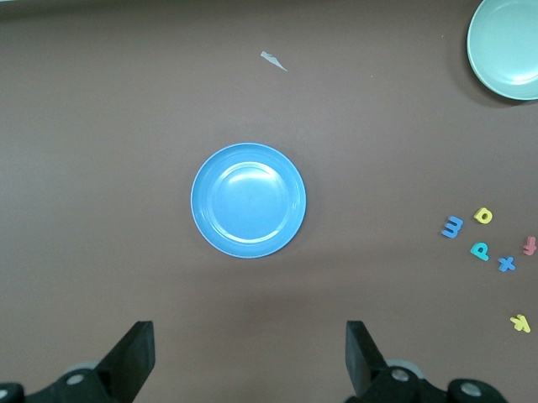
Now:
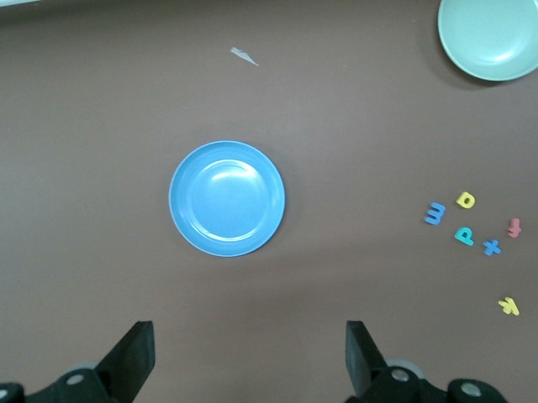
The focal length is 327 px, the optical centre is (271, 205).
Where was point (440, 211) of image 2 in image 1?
[457, 225]
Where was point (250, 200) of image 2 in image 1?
[270, 203]
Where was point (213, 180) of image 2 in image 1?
[234, 181]
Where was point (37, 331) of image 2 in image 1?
[49, 321]
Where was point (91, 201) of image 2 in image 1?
[111, 195]
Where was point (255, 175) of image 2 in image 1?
[277, 179]
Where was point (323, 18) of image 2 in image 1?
[353, 28]
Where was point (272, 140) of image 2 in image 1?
[296, 145]
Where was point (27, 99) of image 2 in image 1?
[55, 90]
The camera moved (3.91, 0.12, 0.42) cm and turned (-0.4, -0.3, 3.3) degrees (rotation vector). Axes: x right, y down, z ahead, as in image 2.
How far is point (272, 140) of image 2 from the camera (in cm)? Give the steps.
In image 1: (296, 145)
Lens distortion: small
Without the rotation = (296, 145) rotated by (0.4, 0.3, -3.3) degrees = (294, 141)
Disparity in x = 294 − 272 = 22 px
Pixels from centre = 294 − 271 = 23 px
Depth = (focal length × move right − pixels from centre × move ahead) / disparity = (327 × 3.91 − 23 × 0.42) / 22 = (1278.57 − 9.66) / 22 = 1268.91 / 22 = 57.7 cm
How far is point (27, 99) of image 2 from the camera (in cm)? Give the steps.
In image 1: (55, 90)
Lens distortion: small
Without the rotation = (55, 90) rotated by (0.4, 0.3, -3.3) degrees = (51, 100)
Disparity in x = 51 − 27 = 24 px
Pixels from centre = 51 − 271 = -220 px
Depth = (focal length × move right − pixels from centre × move ahead) / disparity = (327 × 3.91 − (-220) × 0.42) / 24 = (1278.57 − (-92.4)) / 24 = 1370.97 / 24 = 57.1 cm
